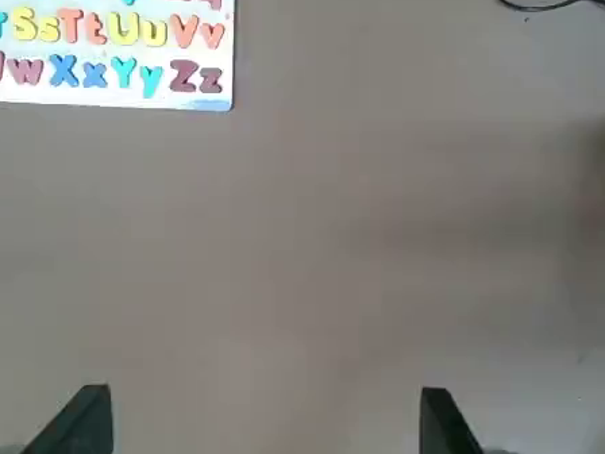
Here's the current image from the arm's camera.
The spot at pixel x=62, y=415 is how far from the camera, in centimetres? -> Maybe 12.1 centimetres.
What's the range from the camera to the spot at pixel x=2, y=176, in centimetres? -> About 58.7 centimetres from the camera.
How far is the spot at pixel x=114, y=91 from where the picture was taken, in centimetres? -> Looks like 56.0 centimetres.
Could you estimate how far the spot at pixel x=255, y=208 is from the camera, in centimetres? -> Approximately 59.2 centimetres.
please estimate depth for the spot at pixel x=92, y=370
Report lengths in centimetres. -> Close to 64.5 centimetres.
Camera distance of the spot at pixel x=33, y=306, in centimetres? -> Approximately 62.6 centimetres.
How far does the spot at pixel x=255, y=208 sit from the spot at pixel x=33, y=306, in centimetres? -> Approximately 29.8 centimetres.
